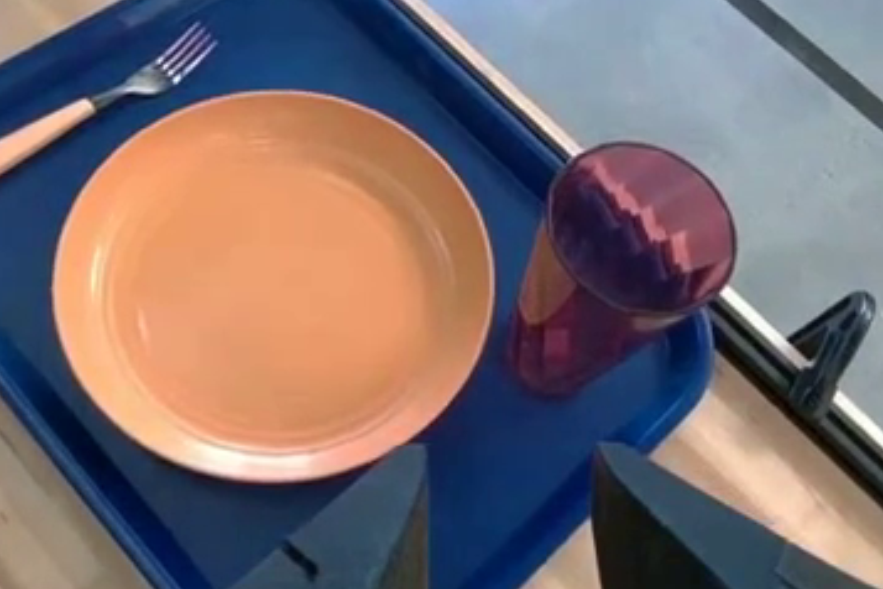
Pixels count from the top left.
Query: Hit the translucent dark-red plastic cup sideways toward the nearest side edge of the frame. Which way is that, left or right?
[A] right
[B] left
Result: A
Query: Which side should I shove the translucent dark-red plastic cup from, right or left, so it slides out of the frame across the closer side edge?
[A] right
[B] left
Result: B
